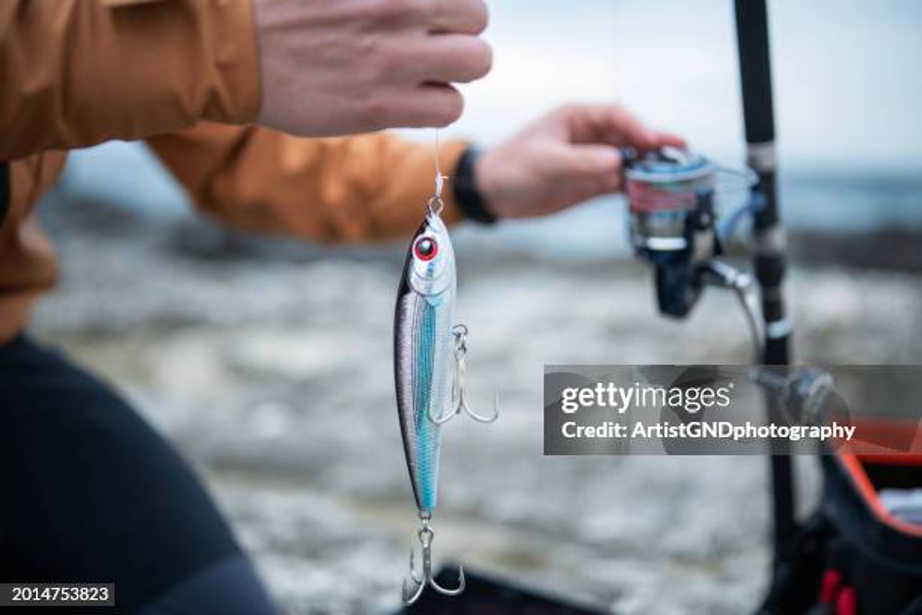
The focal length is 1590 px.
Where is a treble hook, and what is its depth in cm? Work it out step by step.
Location: (461, 386)
Edge pixels: (458, 324), (467, 415)
Apparent size = √((467 - 458)² + (415 - 324)²) = 91 px
Real size ≈ 3.1 cm
Distance from the camera = focal length · real size / apparent size = 1590 · 3.1 / 91 = 54.2 cm
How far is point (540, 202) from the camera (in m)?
0.739
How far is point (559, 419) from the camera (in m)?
0.605
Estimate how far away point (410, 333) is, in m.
0.535
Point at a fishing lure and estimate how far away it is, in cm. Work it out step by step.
Location: (430, 373)
Edge pixels: (412, 602), (439, 174)
Apparent size = √((439 - 412)² + (602 - 174)²) = 429 px
Real size ≈ 14.5 cm
Distance from the camera = focal length · real size / apparent size = 1590 · 14.5 / 429 = 53.7 cm
